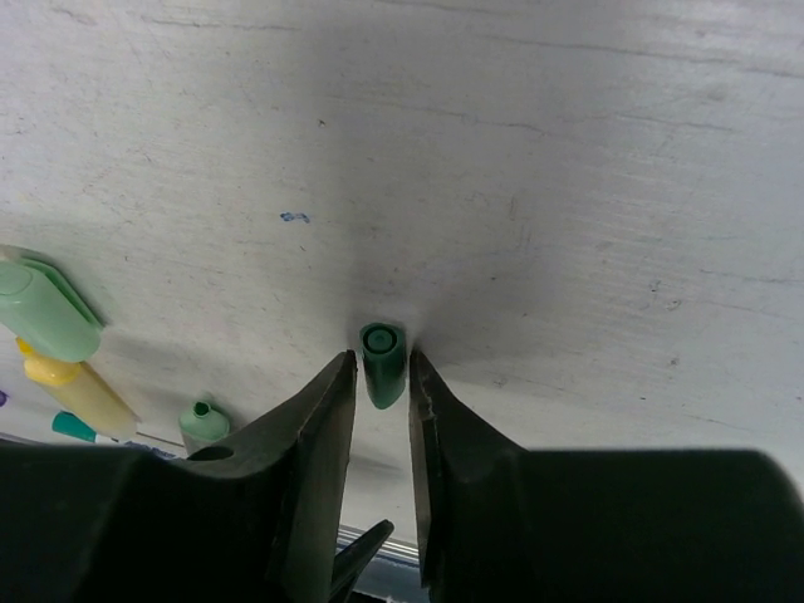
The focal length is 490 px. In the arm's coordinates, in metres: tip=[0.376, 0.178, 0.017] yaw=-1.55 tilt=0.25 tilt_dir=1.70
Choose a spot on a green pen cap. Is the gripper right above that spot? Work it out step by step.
Green pen cap: at (383, 354)
Where the gripper would land: (381, 363)
Error right in the image: about 0.003 m
Error up in the image: about 0.016 m
Image right, in the arm's axes = (cos(yaw), sin(yaw)) = (cos(-1.55), sin(-1.55)) = (0.021, -1.000)
Image up, in the arm's axes = (-sin(yaw), cos(yaw)) = (1.000, 0.021)
Move = error right * image right + error up * image up = 0.003 * (0.021, -1.000) + 0.016 * (1.000, 0.021) = (0.016, -0.003) m
Target = tip + move = (0.376, 0.178) + (0.016, -0.003) = (0.392, 0.175) m
Length of the move = sqrt(0.016^2 + (-0.003)^2) = 0.016 m
Lined up (within 0.02 m)? 0.016 < 0.02, so yes
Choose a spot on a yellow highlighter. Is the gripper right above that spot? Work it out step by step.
Yellow highlighter: at (73, 383)
Where the gripper would land: (381, 363)
Error right in the image: about -0.146 m
Error up in the image: about -0.068 m
Image right, in the arm's axes = (cos(yaw), sin(yaw)) = (cos(-1.55), sin(-1.55)) = (0.021, -1.000)
Image up, in the arm's axes = (-sin(yaw), cos(yaw)) = (1.000, 0.021)
Move = error right * image right + error up * image up = -0.146 * (0.021, -1.000) + (-0.068) * (1.000, 0.021) = (-0.071, 0.145) m
Target = tip + move = (0.376, 0.178) + (-0.071, 0.145) = (0.305, 0.323) m
Length of the move = sqrt((-0.071)^2 + 0.145^2) = 0.161 m
Lined up (within 0.02 m)? 0.161 >= 0.02, so no
